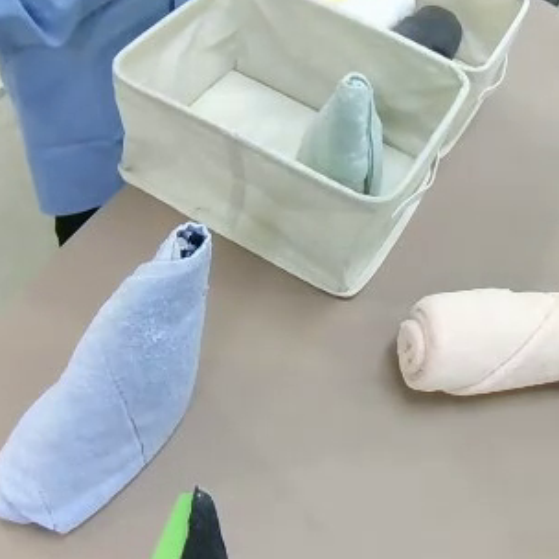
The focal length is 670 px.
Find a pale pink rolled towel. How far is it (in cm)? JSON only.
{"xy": [517, 341], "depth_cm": 55.5}
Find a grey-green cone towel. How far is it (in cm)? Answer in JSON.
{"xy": [344, 136], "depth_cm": 55.8}
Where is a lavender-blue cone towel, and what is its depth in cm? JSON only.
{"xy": [113, 390], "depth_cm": 42.2}
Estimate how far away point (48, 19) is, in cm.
53.5
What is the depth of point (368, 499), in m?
0.531
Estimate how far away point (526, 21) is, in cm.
95.9
